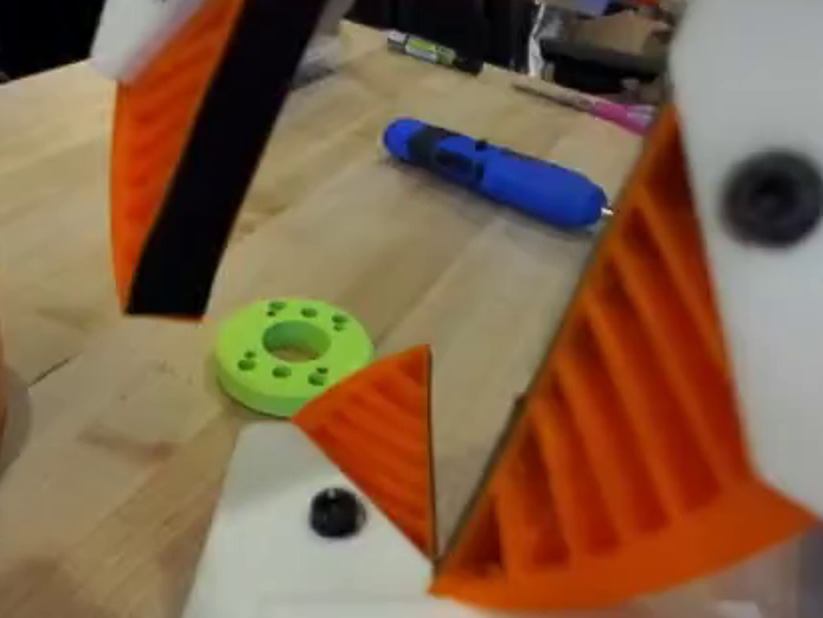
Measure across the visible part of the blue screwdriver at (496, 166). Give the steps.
True size ≈ 4.3 cm
Opposite edges: (485, 197), (503, 148)
Size in the image = √((503 - 485)² + (197 - 148)²) = 52 px
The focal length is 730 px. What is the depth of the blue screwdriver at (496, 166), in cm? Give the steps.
Distance from the camera = focal length × true size / size in the image = 730 × 4.3 / 52 = 60.4 cm
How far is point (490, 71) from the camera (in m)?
0.93
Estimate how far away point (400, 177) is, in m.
0.65
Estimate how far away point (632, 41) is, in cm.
152.3
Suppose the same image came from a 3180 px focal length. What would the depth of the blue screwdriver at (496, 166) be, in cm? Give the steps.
Distance from the camera = focal length × true size / size in the image = 3180 × 4.3 / 52 = 263.0 cm
